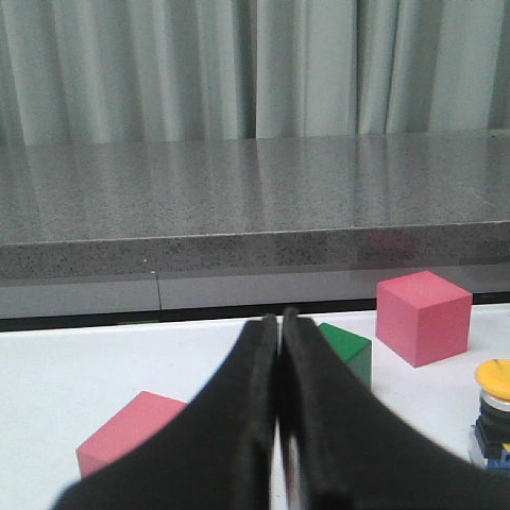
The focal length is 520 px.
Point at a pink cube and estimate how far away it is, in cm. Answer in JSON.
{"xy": [422, 308], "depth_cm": 44.2}
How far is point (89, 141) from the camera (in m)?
1.137
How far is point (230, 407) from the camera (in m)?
0.076
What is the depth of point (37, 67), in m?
1.085
